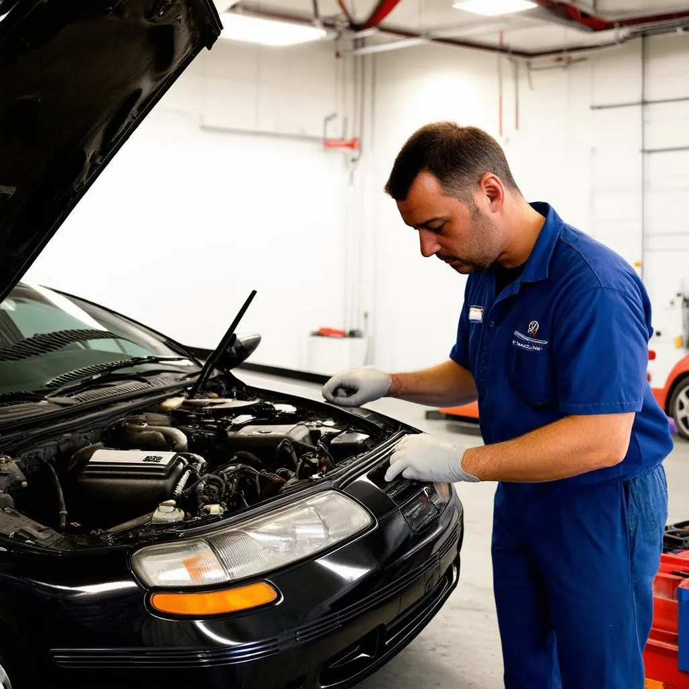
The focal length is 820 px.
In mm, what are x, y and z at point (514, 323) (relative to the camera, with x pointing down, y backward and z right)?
(-47, -1832, 380)

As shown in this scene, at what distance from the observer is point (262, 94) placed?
8.09 metres

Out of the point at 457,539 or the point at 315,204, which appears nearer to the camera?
the point at 457,539

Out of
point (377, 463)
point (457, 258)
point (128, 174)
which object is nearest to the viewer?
point (457, 258)

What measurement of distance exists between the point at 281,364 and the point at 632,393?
6.83 metres

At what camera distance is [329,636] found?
1.73 meters

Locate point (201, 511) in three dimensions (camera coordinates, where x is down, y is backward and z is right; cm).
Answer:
(41, -200, -35)

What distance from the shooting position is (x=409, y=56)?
846 centimetres

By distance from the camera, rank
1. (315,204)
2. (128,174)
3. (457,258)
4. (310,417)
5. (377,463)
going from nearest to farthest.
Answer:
1. (457,258)
2. (377,463)
3. (310,417)
4. (128,174)
5. (315,204)

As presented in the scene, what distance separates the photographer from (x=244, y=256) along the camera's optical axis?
26.2ft

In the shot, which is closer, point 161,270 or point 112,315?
point 112,315

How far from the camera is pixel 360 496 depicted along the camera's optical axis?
2.03 m

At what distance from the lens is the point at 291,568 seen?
1748 millimetres

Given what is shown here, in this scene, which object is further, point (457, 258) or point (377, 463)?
point (377, 463)

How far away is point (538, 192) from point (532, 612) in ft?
21.1

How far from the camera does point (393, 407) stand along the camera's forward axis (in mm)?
6551

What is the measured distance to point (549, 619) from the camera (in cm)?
194

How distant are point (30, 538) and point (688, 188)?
6445 mm

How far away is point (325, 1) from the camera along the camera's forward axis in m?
6.51

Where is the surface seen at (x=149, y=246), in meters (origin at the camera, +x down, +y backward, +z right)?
(-0.88, -7.34, -1.75)

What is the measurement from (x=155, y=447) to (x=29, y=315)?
77 centimetres

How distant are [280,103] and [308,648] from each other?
284 inches

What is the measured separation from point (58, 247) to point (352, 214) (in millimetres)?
3265
